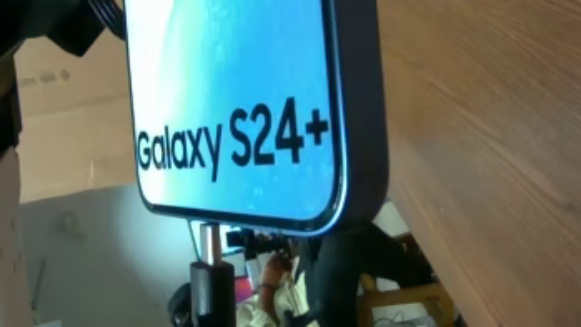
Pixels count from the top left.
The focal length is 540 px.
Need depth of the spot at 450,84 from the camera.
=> Roughly 54.7 centimeters.
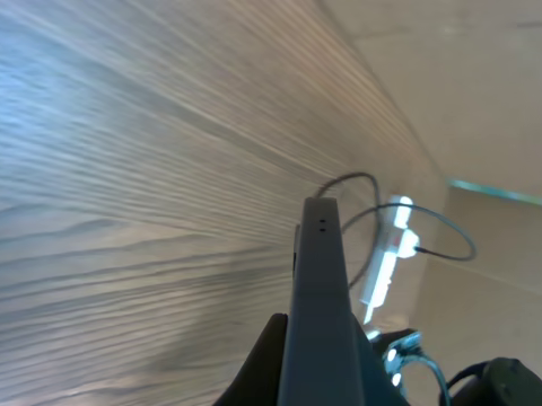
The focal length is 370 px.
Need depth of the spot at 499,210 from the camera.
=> Roughly 92.1 centimeters.
